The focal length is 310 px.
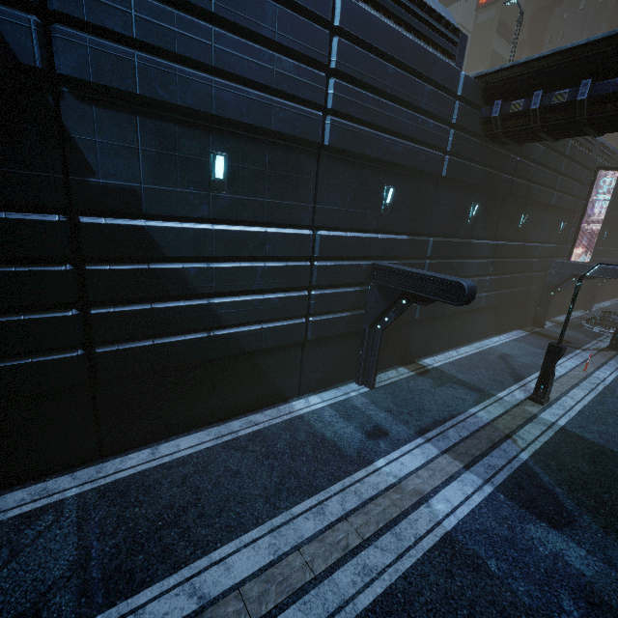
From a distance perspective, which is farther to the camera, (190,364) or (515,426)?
(515,426)

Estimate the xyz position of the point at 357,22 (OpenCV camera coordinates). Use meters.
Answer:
(1.32, -7.75, 8.37)

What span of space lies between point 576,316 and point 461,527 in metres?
29.0

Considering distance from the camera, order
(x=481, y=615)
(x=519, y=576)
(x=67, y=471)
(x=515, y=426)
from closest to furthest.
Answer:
1. (x=481, y=615)
2. (x=519, y=576)
3. (x=67, y=471)
4. (x=515, y=426)

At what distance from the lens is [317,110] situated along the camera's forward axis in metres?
8.62

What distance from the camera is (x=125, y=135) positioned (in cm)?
633

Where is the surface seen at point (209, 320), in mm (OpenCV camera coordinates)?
(-2668, 296, 8250)

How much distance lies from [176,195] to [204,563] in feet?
24.9

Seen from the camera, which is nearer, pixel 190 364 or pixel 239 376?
pixel 190 364

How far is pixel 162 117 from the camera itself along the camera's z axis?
6613mm

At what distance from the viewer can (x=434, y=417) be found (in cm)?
1077

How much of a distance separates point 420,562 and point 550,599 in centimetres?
229

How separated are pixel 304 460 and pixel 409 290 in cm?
606

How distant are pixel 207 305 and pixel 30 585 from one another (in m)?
5.91

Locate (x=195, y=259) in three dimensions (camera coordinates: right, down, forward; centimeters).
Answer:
(-287, -126, 782)

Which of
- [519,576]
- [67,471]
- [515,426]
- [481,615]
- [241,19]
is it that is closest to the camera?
[481,615]

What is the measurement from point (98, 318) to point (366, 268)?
26.8ft

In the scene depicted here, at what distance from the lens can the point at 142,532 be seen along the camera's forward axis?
243 inches

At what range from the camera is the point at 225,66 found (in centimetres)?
684

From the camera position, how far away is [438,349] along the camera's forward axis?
16.3 m

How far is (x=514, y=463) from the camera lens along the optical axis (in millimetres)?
8906

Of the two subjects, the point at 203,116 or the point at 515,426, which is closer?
the point at 203,116

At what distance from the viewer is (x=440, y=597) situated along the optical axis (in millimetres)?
5520
